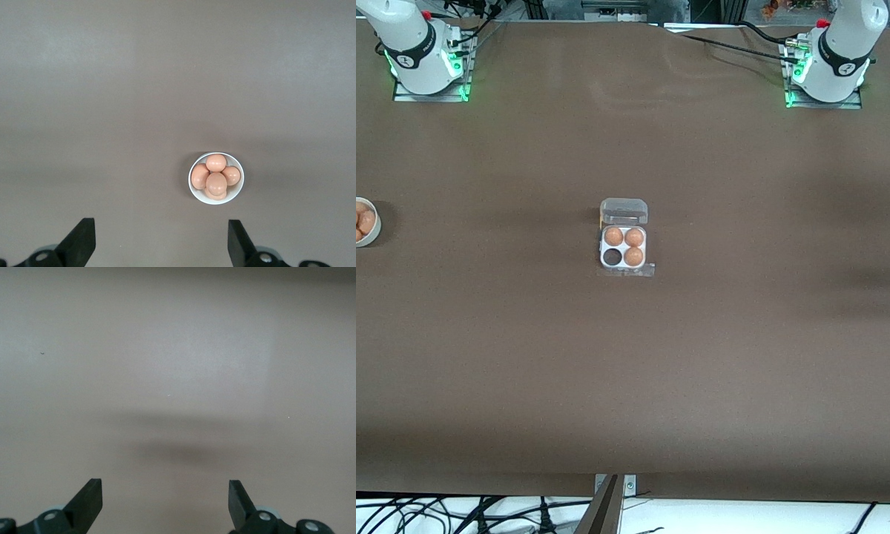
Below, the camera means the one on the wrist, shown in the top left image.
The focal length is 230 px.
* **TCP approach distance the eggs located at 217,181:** 282 mm
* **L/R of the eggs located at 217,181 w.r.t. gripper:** right
